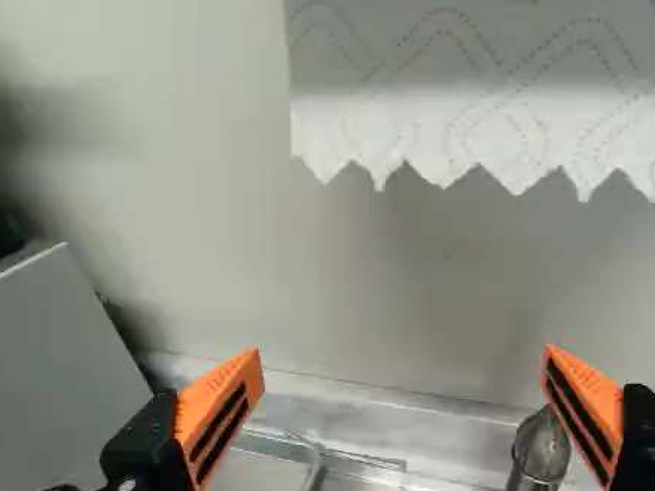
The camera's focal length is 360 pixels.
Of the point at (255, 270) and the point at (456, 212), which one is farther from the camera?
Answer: the point at (255, 270)
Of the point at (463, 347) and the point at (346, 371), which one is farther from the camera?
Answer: the point at (346, 371)
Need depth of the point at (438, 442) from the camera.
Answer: 16.8 inches
